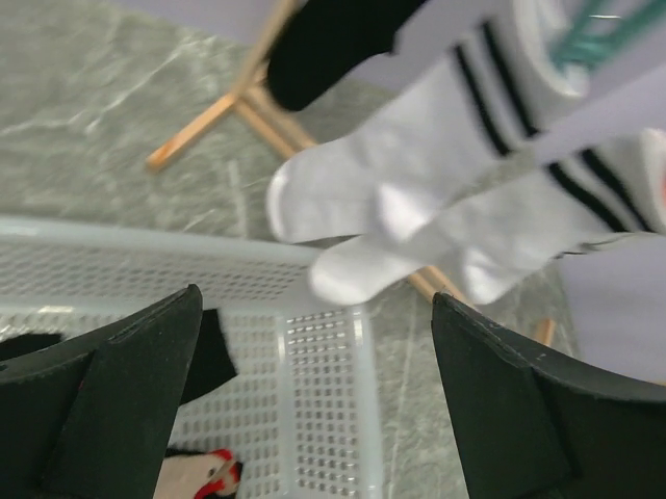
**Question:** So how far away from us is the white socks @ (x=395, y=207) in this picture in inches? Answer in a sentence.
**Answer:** Its depth is about 10.8 in.

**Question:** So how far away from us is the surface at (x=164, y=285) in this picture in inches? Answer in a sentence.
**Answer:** Its depth is about 13.4 in.

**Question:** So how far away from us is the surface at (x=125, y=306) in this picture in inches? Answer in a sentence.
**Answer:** Its depth is about 14.0 in.

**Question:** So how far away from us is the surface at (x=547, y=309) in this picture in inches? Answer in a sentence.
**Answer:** Its depth is about 28.5 in.

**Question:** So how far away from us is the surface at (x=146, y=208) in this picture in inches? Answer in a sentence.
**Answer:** Its depth is about 15.7 in.

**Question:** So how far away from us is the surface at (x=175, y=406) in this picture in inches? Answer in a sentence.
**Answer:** Its depth is about 4.9 in.

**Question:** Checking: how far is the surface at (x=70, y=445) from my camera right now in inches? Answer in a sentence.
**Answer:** The depth is 3.0 in.

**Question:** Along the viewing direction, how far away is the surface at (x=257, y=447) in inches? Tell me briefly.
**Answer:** Depth: 15.4 in.

